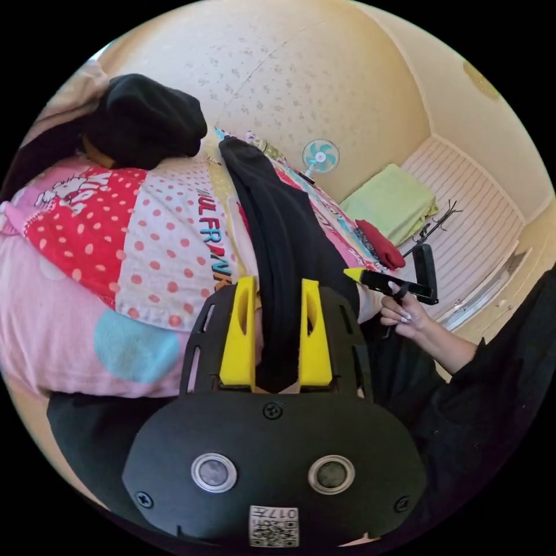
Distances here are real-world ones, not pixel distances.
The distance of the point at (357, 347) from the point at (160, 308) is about 4.9 in.
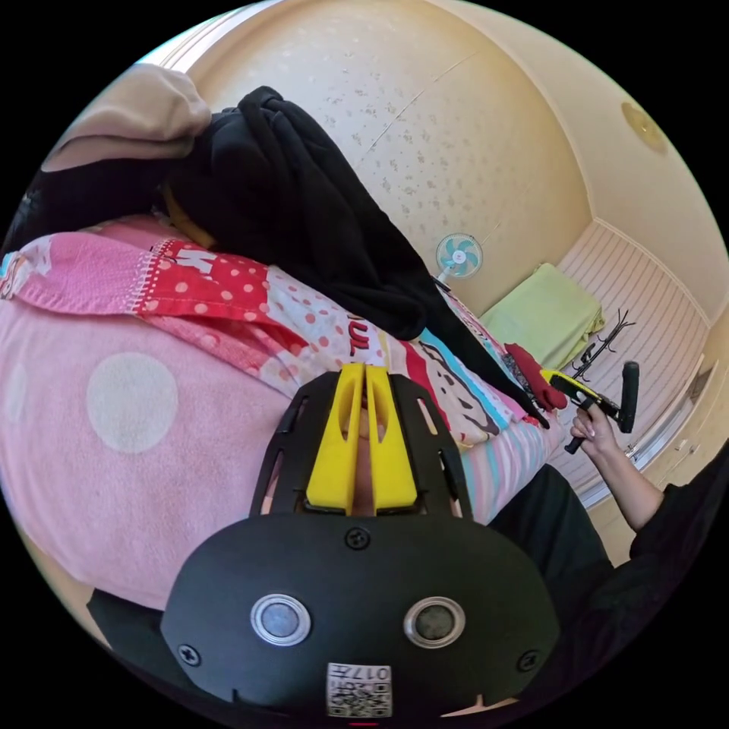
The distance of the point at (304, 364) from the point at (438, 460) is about 3.6 in.
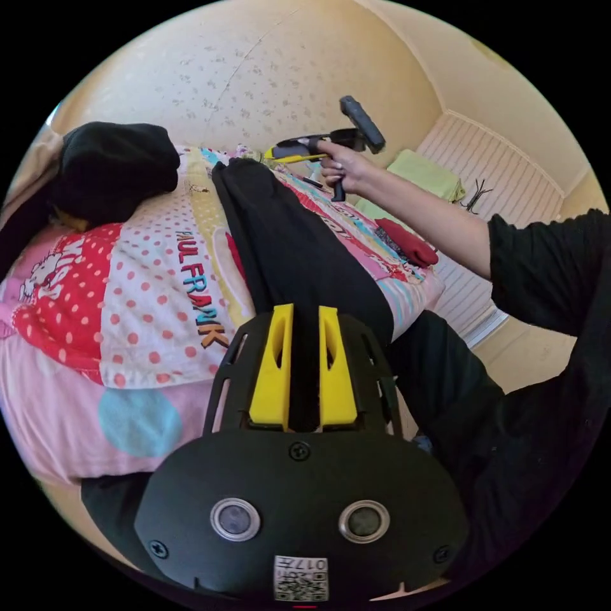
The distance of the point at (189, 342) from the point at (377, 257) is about 20.3 in.
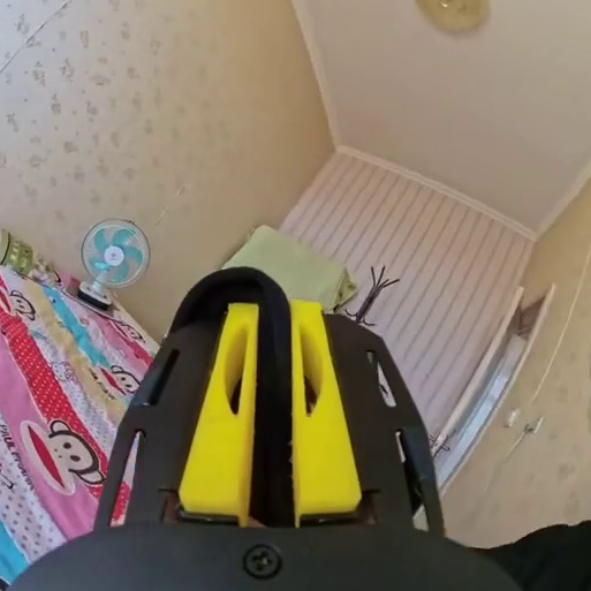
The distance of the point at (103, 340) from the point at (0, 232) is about 26.7 in.
